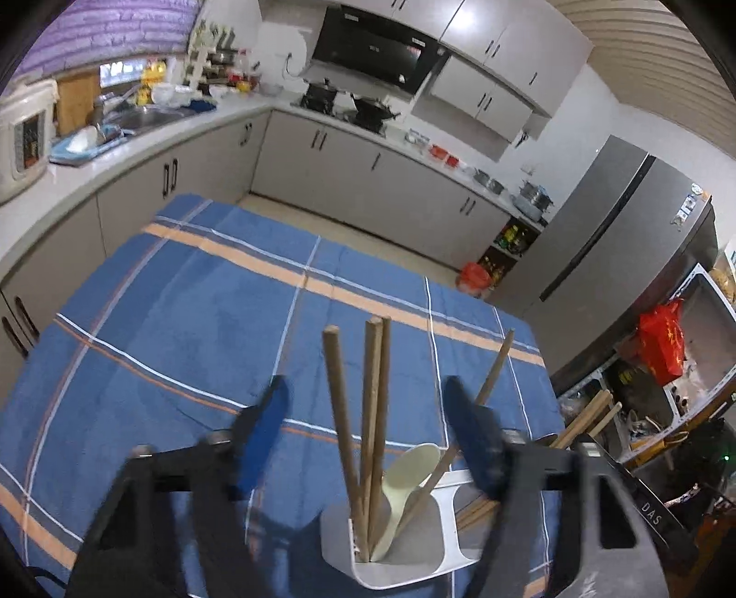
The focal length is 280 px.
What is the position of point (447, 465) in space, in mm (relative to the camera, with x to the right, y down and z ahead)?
(52, 102, 157)

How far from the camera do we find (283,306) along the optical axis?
0.356m

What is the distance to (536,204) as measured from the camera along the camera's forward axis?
78.86 inches

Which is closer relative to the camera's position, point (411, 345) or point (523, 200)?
point (411, 345)

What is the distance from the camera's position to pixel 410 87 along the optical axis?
5.584 ft

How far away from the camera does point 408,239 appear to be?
7.264 feet

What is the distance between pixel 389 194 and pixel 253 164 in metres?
1.016

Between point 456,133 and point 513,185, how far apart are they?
77.6 cm

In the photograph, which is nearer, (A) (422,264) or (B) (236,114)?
(B) (236,114)

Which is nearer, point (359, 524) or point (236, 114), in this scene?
point (359, 524)

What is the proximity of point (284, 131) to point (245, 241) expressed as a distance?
1.669m

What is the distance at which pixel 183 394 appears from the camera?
8.82 inches

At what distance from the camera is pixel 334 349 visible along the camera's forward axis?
101 millimetres

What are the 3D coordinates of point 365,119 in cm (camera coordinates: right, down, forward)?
(-0.8, -138.8, 177.4)

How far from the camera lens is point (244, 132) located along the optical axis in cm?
126.8

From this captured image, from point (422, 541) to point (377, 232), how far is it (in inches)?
85.29

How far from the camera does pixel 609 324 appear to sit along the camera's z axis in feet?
3.368

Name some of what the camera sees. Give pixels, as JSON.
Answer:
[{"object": "tall refrigerator", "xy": [612, 249]}, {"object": "sink", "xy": [147, 115]}]
